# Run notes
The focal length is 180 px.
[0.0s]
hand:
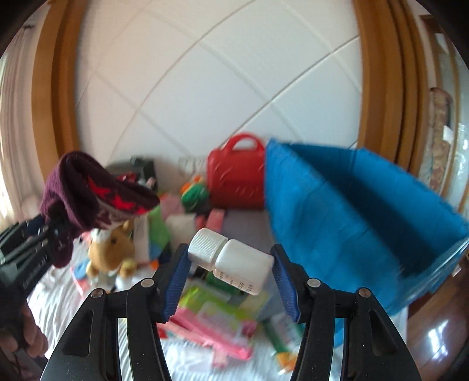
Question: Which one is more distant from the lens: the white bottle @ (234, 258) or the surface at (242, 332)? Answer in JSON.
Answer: {"result": "surface at (242, 332)"}

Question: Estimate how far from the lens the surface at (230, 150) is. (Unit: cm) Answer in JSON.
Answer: {"result_cm": 65}

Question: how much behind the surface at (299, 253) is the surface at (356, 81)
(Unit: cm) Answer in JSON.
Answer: {"result_cm": 27}

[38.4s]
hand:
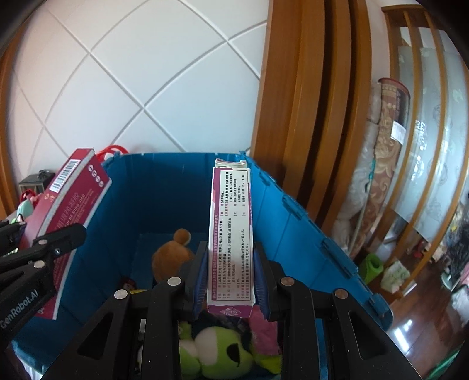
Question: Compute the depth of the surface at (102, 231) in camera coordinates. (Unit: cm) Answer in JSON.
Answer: {"result_cm": 32}

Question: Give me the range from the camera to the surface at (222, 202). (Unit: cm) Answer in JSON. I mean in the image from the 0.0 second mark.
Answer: {"result_cm": 71}

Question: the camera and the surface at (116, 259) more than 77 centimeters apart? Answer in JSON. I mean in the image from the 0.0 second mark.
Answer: {"result": false}

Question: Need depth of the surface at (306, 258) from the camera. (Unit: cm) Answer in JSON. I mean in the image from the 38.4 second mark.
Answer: {"result_cm": 23}

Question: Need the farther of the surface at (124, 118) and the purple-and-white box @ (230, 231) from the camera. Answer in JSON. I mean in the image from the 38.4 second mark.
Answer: {"result": "surface at (124, 118)"}

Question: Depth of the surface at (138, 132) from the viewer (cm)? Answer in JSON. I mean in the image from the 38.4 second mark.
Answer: {"result_cm": 61}

